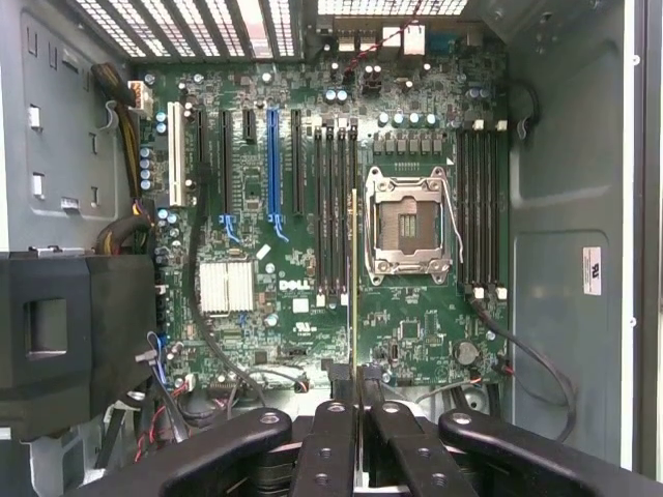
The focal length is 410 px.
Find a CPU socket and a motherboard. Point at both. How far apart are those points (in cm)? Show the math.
CPU socket: at (404, 207), depth ≈ 35.7 cm
Motherboard: at (333, 211), depth ≈ 35.6 cm
Difference across the image ≈ 6.2 cm
Depth difference = 35.7 − 35.6 = 0.1 cm
Distance = √(difference across the image² + depth difference²) = √(6.2² + 0.1²) = 6.2 cm
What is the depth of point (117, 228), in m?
0.285
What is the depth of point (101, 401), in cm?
25.3
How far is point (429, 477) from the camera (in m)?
0.075
